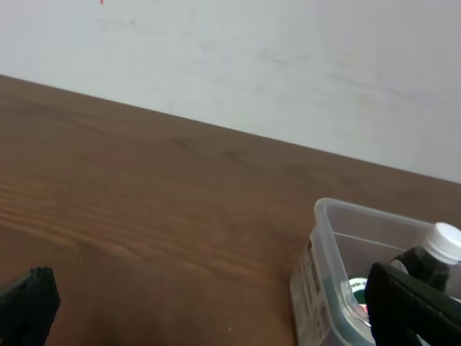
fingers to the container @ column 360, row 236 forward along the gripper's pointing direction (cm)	17.2
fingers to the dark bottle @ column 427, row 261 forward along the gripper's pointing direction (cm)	13.8
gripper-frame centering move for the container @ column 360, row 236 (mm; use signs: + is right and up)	146, -118
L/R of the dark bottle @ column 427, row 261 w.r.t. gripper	right
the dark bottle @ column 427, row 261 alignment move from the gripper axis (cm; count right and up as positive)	18.9, -11.9
